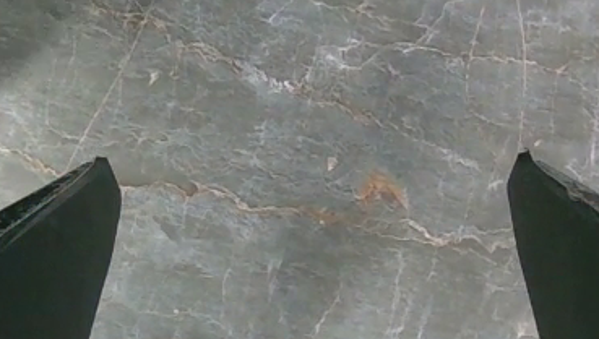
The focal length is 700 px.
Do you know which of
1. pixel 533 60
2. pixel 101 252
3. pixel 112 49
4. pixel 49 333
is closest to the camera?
pixel 49 333

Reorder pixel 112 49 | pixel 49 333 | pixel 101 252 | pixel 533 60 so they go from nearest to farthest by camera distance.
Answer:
pixel 49 333, pixel 101 252, pixel 112 49, pixel 533 60

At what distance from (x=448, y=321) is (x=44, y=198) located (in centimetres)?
19.2

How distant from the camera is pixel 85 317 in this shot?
13.4cm

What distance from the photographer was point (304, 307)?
26.8cm

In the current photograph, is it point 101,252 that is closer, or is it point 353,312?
point 101,252

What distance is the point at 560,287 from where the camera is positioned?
0.396 ft

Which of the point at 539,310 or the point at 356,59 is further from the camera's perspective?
the point at 356,59

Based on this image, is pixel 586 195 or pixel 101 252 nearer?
pixel 586 195

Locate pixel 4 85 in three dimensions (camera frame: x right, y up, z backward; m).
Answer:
(-0.104, 0.030, -0.247)

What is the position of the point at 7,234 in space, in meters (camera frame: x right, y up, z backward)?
(-0.042, -0.009, -0.103)

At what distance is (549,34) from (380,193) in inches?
3.65

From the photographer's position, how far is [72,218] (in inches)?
4.90

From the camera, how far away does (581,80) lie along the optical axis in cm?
27.5

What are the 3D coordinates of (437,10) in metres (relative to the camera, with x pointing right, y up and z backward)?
(0.053, 0.062, -0.265)

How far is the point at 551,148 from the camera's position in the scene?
27.6cm

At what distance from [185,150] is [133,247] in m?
0.039

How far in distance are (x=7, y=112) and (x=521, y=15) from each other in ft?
0.643

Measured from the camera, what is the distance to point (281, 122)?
26.1 centimetres

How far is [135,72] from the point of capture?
9.95 inches

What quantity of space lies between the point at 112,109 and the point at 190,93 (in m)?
0.028

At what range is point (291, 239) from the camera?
0.869 feet

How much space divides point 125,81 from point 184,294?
0.080m
